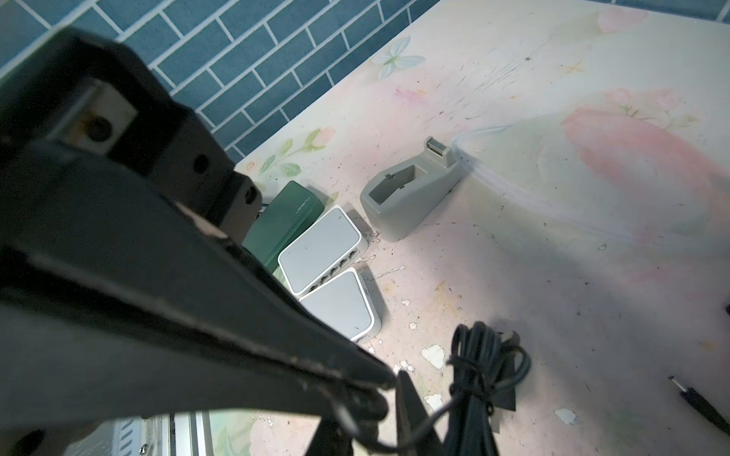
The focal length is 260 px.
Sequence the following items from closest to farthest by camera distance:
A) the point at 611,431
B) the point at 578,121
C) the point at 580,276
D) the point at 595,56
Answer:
the point at 611,431 → the point at 580,276 → the point at 578,121 → the point at 595,56

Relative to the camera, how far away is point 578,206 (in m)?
0.254

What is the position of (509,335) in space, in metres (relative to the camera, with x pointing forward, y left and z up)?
(0.223, -0.119, -0.078)

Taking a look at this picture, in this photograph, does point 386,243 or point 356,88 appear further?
point 356,88

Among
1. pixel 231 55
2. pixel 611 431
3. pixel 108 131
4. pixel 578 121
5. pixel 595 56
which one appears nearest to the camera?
pixel 108 131

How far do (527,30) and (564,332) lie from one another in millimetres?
420

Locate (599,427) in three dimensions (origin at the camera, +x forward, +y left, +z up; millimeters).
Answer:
(182, -162, -126)

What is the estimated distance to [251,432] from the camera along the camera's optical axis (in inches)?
10.59

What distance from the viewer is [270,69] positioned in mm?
504

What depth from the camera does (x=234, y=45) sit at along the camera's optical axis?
17.91 inches

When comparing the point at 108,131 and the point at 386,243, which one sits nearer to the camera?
the point at 108,131

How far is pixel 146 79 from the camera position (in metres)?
0.070

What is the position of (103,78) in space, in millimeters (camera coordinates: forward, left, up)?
(64, 66, 37)

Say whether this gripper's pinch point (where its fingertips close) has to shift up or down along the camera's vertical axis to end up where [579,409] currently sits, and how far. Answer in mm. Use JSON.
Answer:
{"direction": "down", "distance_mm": 68}

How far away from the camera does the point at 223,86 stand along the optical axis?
0.483 meters

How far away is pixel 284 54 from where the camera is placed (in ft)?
1.642

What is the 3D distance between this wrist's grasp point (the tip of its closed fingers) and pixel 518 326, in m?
0.187

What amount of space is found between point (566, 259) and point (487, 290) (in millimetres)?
75

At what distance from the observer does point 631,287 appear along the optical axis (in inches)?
8.28

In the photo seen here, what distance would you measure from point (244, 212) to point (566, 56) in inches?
17.72

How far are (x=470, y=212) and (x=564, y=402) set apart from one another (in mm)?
177

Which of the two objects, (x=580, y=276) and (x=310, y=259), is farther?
(x=310, y=259)

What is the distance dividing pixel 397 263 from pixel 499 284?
0.106 metres

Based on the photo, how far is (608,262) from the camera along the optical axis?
22.4 cm

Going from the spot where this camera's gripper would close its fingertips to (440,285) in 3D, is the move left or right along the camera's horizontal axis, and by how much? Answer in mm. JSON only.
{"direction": "right", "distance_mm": 72}

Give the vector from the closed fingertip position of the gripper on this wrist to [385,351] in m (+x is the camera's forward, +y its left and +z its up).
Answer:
(0.162, -0.015, -0.054)

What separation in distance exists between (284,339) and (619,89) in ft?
1.398
